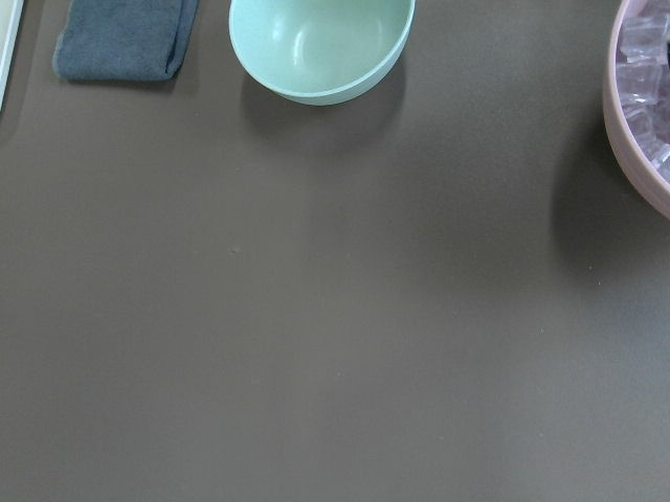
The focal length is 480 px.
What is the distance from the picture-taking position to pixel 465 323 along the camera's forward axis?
0.339 meters

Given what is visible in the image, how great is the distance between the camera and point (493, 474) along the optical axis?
0.321 m

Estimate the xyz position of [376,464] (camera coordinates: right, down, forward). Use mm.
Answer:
(28, 151, 339)

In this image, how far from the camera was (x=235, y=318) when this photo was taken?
37.9cm

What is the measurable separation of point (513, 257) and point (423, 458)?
0.152 m

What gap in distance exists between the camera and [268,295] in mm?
375

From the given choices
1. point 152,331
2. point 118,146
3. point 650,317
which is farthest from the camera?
point 118,146

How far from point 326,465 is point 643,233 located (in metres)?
0.270

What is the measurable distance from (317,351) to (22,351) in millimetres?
265

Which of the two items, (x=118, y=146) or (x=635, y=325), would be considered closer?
(x=635, y=325)

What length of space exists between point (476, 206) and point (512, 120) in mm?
68

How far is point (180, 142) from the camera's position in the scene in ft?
1.353

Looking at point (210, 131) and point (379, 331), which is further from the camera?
point (210, 131)

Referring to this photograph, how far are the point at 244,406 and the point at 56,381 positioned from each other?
171 mm

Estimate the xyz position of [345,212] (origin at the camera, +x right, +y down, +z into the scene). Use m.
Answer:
(0.007, -0.028, 0.370)

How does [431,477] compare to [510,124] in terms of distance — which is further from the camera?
[510,124]

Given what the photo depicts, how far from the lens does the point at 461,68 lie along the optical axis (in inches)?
14.42

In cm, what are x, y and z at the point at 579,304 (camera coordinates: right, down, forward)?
(16.3, 3.7, 32.4)

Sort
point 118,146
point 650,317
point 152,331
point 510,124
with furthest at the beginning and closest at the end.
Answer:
point 118,146 → point 152,331 → point 510,124 → point 650,317

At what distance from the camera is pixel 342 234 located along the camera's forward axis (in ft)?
1.209

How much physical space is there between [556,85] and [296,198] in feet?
0.682

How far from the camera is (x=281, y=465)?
35.4cm

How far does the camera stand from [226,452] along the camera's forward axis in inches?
14.36
